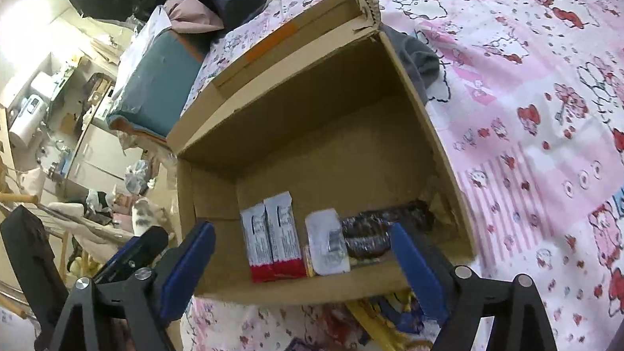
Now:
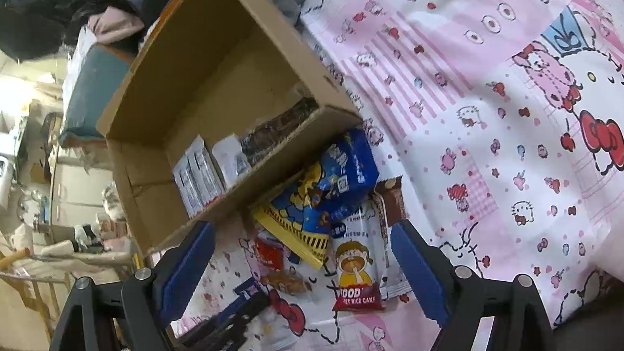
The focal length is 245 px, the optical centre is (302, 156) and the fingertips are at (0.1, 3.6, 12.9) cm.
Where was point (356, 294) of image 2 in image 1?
out of view
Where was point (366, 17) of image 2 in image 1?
[490, 136]
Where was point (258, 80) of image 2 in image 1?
[374, 163]
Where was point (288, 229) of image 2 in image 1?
[377, 321]
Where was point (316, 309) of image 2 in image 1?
out of view
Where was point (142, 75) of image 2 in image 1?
[247, 113]
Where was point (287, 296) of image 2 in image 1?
out of view
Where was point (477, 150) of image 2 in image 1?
[539, 286]
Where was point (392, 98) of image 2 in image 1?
[494, 227]
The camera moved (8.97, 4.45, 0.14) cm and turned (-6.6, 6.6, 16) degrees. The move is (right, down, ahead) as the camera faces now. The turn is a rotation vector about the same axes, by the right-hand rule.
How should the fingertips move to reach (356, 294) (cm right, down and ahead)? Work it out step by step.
Same point in image 1: out of view, so can't triangulate
Estimated depth: about 16.2 cm
Right of the camera: about 4.1 cm
Down from the camera: about 10.5 cm
Offset = (right, down, depth) - fingertips = (4.1, 10.5, 16.2) - (0.1, 3.6, 12.9) = (4.0, 6.9, 3.3) cm
Is that point where the fingertips would close? no
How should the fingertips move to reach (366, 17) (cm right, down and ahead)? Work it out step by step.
Same point in image 1: (490, 136)
Lens distortion: too large to triangulate
Estimated depth: about 20.9 cm
Right of the camera: about 6.3 cm
Down from the camera: about -13.8 cm
Offset = (right, down, depth) - fingertips = (6.3, -13.8, 20.9) - (0.1, 3.6, 12.9) = (6.2, -17.4, 8.0) cm
Is that point where the fingertips would close? no
